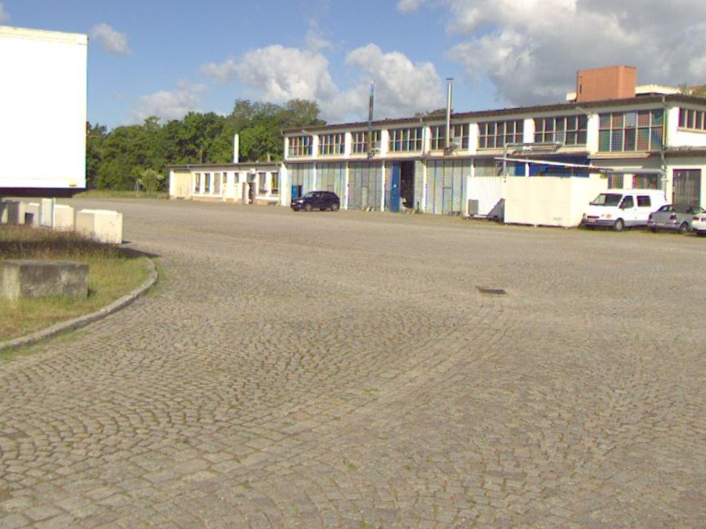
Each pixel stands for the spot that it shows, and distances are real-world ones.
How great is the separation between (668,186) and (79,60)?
41691 mm

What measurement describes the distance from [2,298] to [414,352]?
4664mm

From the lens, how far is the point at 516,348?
8.65 meters

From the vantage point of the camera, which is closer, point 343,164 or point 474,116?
point 474,116

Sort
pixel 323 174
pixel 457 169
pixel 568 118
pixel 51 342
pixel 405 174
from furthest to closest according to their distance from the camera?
pixel 323 174 > pixel 405 174 > pixel 457 169 > pixel 568 118 > pixel 51 342

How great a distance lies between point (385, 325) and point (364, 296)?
2.60 metres

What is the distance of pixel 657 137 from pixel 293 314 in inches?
1705

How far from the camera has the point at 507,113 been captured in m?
57.0

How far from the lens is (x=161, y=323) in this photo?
884 cm

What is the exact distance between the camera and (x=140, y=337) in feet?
26.6

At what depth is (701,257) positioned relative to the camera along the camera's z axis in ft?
69.2

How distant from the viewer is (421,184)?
6424 centimetres

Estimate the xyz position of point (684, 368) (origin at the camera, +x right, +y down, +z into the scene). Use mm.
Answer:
(2954, 883, 7812)

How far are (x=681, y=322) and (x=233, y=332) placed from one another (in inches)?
220

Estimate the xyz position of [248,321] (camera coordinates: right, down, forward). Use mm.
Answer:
(-1229, 639, 9372)

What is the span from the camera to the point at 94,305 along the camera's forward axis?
9.71 metres

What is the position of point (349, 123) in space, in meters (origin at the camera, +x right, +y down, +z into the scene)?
(-0.39, -11.98, 70.97)

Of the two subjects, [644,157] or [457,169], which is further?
[457,169]

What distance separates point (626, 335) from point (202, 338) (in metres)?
4.76

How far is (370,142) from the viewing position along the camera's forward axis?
6836 centimetres

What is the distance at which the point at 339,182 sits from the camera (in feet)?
239

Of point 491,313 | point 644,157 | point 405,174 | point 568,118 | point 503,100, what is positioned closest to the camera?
point 491,313

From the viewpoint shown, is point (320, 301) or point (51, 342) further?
point (320, 301)
